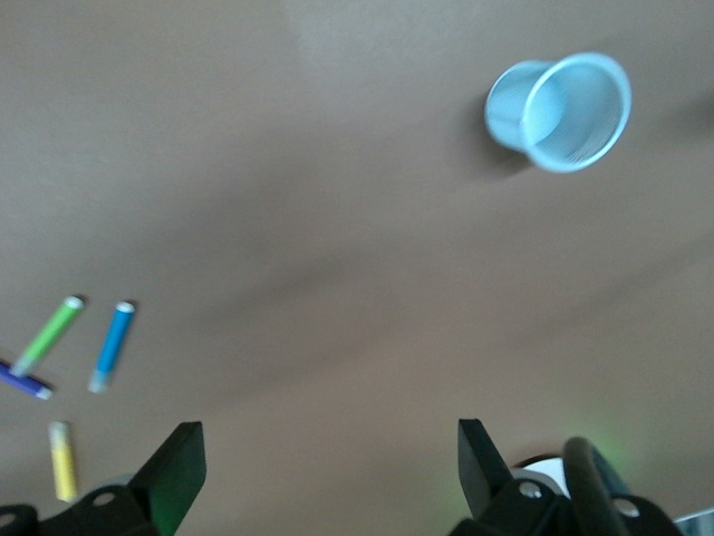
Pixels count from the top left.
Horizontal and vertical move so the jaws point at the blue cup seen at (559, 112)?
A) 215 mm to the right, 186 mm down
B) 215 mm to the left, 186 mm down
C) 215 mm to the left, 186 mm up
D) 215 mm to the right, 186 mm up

D

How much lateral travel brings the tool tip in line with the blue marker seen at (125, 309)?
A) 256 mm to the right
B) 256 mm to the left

B

